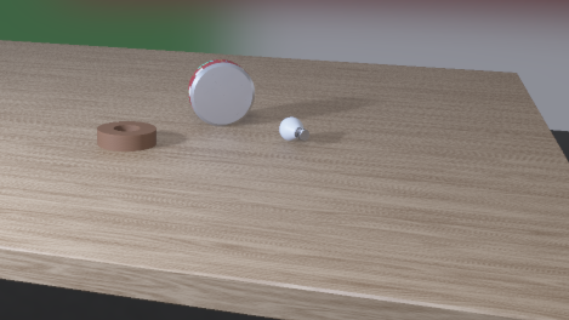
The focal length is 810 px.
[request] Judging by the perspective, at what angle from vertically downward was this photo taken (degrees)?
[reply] 74
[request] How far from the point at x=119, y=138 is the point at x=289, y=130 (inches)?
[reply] 8.1
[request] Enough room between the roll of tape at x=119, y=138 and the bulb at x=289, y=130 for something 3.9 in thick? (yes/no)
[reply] Yes.
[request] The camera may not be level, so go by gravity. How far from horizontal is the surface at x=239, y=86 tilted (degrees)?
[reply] 90
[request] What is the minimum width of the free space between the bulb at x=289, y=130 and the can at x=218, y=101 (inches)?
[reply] 2.7
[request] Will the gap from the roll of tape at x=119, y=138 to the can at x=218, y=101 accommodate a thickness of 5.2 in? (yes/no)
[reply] No.
